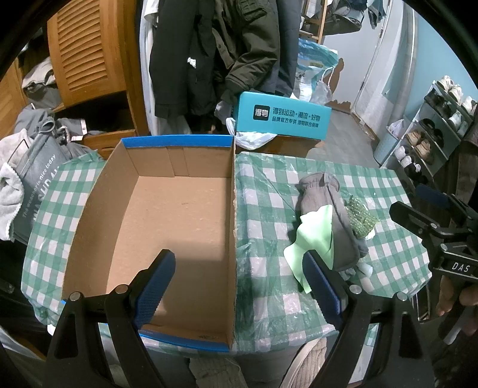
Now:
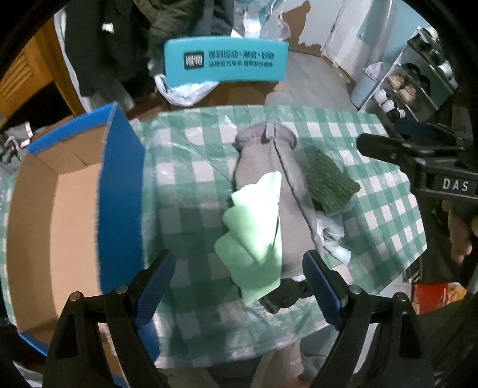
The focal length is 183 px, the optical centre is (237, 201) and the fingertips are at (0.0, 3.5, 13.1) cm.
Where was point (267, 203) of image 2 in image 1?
[323, 225]
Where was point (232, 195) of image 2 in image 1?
[300, 217]
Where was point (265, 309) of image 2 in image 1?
[315, 302]
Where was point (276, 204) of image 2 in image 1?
[330, 227]
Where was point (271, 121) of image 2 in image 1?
[326, 172]
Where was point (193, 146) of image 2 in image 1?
[269, 181]
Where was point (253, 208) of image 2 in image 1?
[314, 227]
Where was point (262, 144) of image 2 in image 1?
[319, 187]
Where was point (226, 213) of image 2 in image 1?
[297, 228]
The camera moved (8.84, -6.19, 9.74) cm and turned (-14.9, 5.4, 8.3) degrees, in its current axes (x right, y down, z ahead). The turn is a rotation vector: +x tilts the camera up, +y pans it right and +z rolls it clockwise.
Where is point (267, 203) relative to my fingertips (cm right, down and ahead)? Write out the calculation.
Same point in image 1: (323, 225)
Lens distortion: small
Without the rotation = (323, 225) rotated by (14.9, -5.4, -8.3) degrees = (302, 166)
Shift in y = 166 - 203 = -37 px
Pixels from centre = 166 - 201 = -35 px
Depth = (focal length · move down - pixels from centre · move ahead) / shift = (183 · (-6.19) - (-35) · 9.74) / (-37) = (-1132.77 - (-340.9)) / (-37) = -791.87 / (-37) = 21.4 cm
Right of the camera = (x - centre x) · depth / focal length = (267 - 237) · 21.4 / 183 = 3.5 cm
Down from the camera = (y - centre y) · depth / focal length = (203 - 201) · 21.4 / 183 = 0.2 cm
Offset = (right, down, depth) - fingertips = (3.5, 0.2, 21.4) - (0.0, 3.5, 13.1) = (3.5, -3.3, 8.3) cm
Is that point where the fingertips would close? no
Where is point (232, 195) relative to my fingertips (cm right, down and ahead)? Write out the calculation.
Same point in image 1: (300, 217)
Lens distortion: too large to triangulate
Depth by eye ≈ 22.4 cm
Right of the camera = (x - centre x) · depth / focal length = (232 - 237) · 22.4 / 183 = -0.6 cm
Down from the camera = (y - centre y) · depth / focal length = (195 - 201) · 22.4 / 183 = -0.7 cm
Offset = (right, down, depth) - fingertips = (-0.6, -0.7, 22.4) - (0.0, 3.5, 13.1) = (-0.6, -4.2, 9.3) cm
Is that point where the fingertips would close? no
